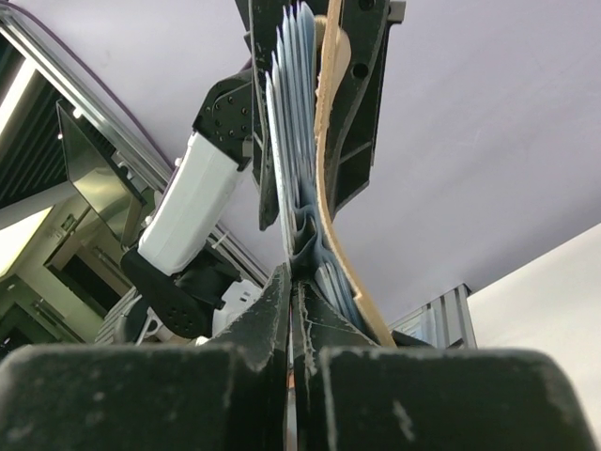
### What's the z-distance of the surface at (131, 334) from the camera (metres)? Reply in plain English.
It's about 0.600 m away.

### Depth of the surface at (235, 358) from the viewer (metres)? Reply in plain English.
About 0.039 m.

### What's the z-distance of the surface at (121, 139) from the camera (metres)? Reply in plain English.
That's 0.747 m.

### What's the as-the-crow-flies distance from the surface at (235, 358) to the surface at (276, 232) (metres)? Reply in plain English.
approx 0.737 m

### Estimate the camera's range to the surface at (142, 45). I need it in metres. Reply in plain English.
Its depth is about 0.687 m.

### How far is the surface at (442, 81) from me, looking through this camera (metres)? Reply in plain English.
It's roughly 0.603 m from the lens.

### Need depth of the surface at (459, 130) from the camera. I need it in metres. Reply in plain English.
Looks like 0.625 m.

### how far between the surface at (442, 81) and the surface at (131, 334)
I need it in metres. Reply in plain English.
Around 0.596 m, point to point.

